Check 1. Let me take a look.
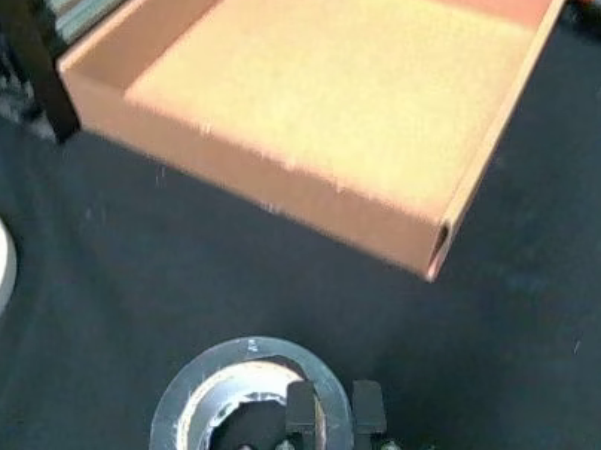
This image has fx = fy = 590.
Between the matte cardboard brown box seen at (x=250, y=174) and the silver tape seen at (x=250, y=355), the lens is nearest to the silver tape.
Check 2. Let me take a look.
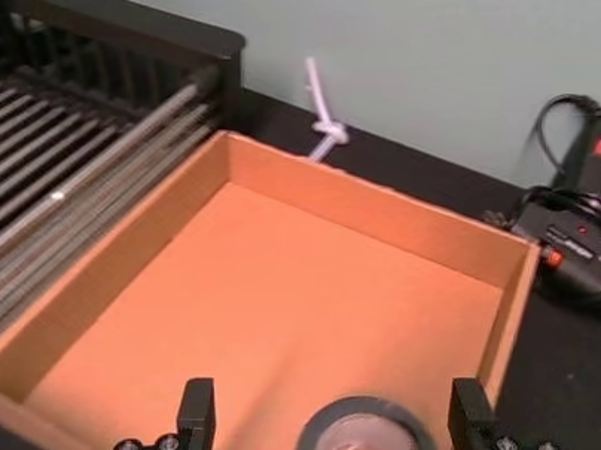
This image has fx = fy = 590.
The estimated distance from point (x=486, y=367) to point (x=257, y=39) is 30.2 centimeters.
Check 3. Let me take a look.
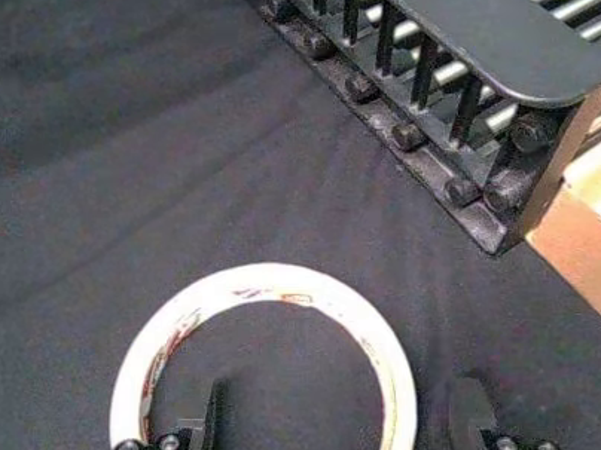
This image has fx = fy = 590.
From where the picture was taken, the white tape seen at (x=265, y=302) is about 20.6 centimeters away.
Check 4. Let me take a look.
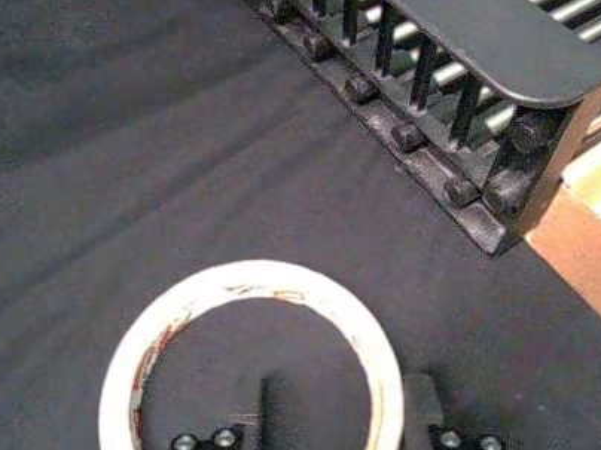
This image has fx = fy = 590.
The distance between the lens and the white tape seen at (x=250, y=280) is 20.4 centimeters.
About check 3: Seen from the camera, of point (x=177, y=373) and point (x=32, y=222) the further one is point (x=32, y=222).
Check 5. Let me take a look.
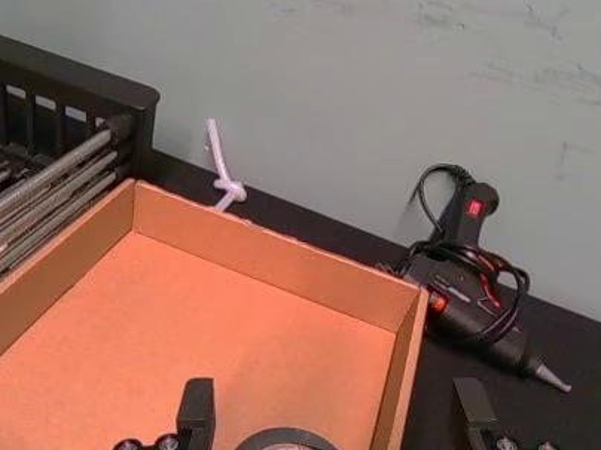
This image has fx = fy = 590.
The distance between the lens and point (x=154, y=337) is 32.5 centimeters.
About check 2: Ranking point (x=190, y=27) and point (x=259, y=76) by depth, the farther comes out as point (x=259, y=76).
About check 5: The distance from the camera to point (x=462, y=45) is 37.6 centimeters.
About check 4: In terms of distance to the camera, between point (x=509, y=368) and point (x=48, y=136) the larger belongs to point (x=48, y=136).
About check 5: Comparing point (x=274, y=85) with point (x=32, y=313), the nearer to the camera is point (x=32, y=313).
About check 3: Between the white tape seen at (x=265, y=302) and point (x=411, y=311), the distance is 5.1 centimeters.
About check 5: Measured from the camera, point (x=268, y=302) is 36.7 centimeters away.
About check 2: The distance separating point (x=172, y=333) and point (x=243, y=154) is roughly 12.4 centimeters.
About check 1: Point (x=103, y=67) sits 30.1 centimeters from the camera.
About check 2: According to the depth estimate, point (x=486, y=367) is 27.3 centimeters from the camera.
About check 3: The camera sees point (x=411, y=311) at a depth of 20.2 centimeters.
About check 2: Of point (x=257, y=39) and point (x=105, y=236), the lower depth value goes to point (x=105, y=236).
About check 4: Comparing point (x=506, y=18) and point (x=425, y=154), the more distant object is point (x=425, y=154).
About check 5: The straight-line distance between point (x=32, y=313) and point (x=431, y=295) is 22.6 centimeters.
